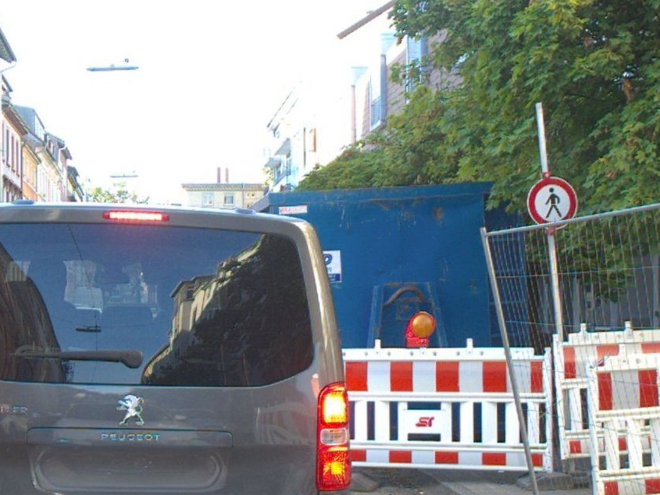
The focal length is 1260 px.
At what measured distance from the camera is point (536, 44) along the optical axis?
35.8ft

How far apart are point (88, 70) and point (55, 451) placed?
95.0 ft

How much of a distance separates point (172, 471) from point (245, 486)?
301 millimetres

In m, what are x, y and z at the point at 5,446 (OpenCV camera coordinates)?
(-1.20, 0.70, 4.55)

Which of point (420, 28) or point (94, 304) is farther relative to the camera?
point (420, 28)

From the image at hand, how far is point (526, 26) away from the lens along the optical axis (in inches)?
437

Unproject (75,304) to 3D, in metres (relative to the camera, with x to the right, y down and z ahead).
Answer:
(-0.97, 0.20, 4.76)

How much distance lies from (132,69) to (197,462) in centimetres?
2875

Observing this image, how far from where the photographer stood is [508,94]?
1114 cm

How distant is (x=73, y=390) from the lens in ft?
14.9

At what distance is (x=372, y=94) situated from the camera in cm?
5473

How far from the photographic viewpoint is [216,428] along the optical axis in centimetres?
477

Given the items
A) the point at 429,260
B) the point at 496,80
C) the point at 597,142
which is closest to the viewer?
the point at 597,142

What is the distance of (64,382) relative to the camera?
466 cm

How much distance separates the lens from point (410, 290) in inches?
481

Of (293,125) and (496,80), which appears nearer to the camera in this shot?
(496,80)

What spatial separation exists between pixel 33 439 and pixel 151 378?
0.50 metres

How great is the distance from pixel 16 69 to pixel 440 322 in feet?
166

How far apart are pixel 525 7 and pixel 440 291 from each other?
8.98ft

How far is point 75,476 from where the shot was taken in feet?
15.3

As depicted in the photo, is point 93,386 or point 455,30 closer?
point 93,386

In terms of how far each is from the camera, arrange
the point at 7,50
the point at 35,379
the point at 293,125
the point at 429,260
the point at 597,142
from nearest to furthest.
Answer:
1. the point at 35,379
2. the point at 597,142
3. the point at 429,260
4. the point at 7,50
5. the point at 293,125

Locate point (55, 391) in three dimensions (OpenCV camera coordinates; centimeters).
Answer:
(-102, 51, 462)
